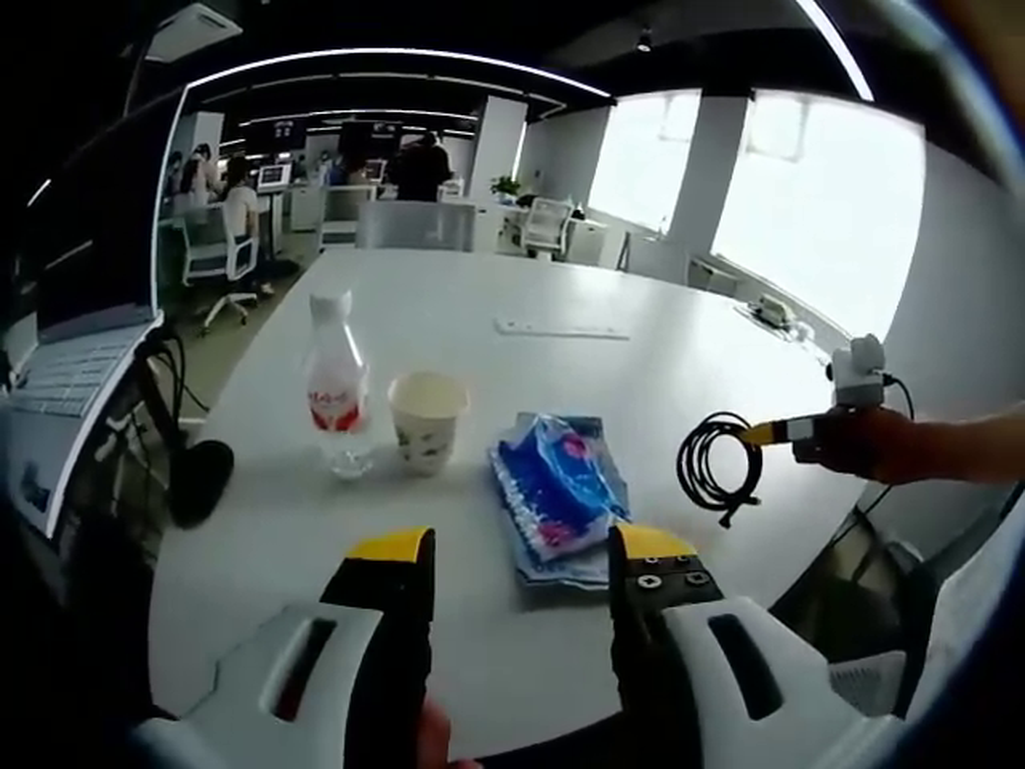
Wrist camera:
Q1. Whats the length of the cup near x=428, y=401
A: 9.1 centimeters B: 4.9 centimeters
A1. A

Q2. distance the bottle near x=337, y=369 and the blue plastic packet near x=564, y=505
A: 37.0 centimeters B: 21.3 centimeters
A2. B

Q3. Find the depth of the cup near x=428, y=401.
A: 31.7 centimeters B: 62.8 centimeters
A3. A

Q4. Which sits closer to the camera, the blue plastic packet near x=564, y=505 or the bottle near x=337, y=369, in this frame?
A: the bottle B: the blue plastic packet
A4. A

